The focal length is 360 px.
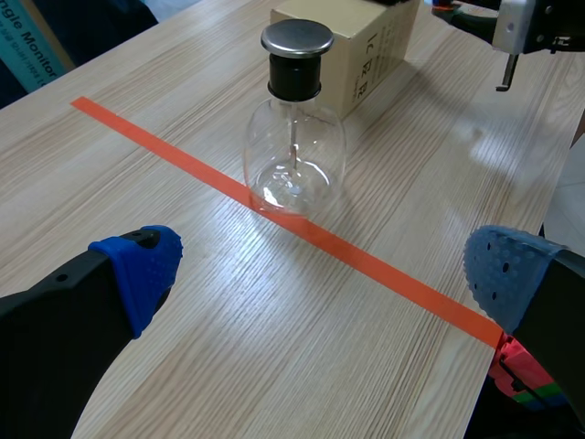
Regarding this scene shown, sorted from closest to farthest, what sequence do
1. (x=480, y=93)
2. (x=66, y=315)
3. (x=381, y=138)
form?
1. (x=66, y=315)
2. (x=381, y=138)
3. (x=480, y=93)

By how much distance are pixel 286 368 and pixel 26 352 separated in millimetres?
223

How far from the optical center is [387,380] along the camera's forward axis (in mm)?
261

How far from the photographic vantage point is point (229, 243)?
0.325 meters

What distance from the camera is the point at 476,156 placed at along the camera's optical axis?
1.274 feet

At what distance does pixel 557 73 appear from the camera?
47.5 cm

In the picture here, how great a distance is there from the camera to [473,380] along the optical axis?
0.261 meters

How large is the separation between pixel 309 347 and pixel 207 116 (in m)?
0.295

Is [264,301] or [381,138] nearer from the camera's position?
[264,301]

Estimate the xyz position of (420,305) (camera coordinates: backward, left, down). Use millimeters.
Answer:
(-292, -101, 64)

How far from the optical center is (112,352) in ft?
0.281

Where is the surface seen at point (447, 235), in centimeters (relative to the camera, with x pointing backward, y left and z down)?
(-33.1, -14.0, 0.8)

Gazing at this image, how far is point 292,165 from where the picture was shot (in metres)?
0.308

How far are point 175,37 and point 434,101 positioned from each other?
1.248 ft

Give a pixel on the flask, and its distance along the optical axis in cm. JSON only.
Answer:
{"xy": [294, 155], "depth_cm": 30.1}

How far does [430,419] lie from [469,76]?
16.77 inches

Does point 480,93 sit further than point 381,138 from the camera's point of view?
Yes

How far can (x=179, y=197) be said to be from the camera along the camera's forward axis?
0.356 m
